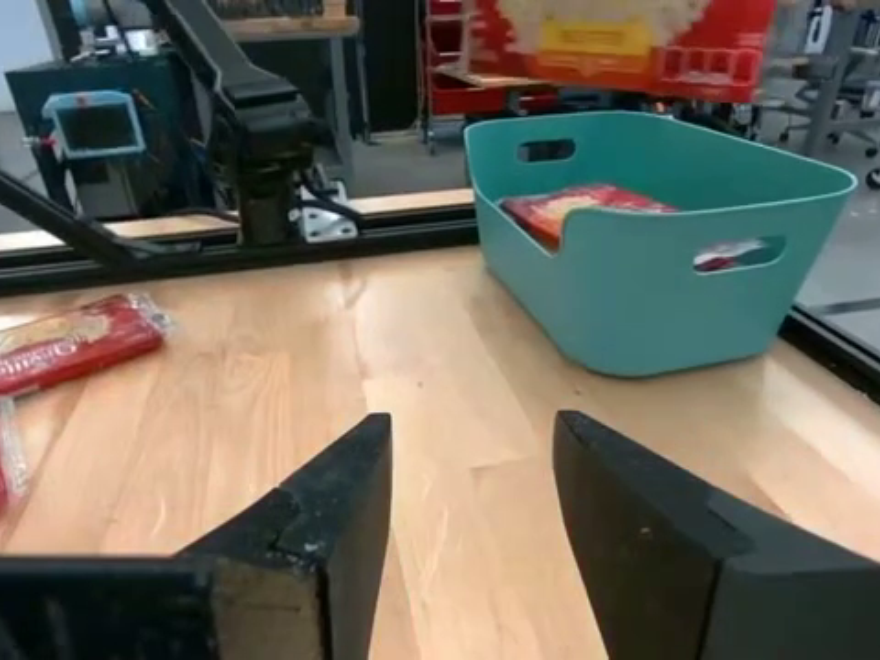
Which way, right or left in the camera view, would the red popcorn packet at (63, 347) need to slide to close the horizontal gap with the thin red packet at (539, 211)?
right
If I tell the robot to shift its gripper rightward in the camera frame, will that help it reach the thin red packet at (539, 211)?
yes
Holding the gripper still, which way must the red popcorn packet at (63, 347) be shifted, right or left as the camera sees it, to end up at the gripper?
right
